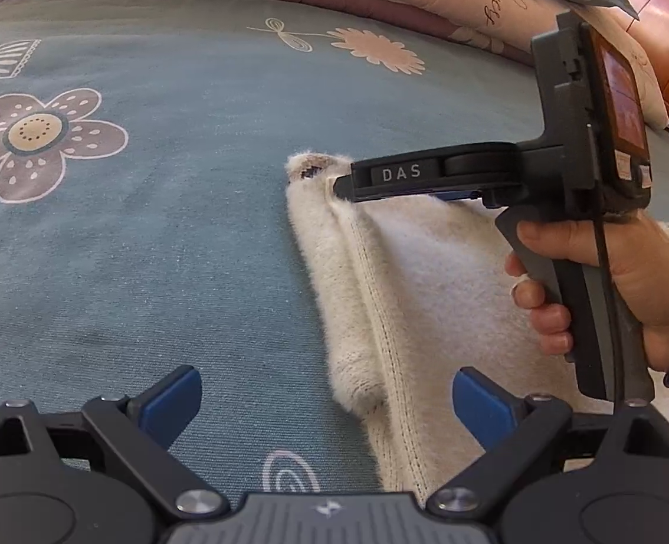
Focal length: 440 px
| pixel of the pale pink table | not in frame |
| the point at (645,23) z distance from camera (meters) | 0.941 |
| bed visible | yes |
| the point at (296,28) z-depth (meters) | 0.564 |
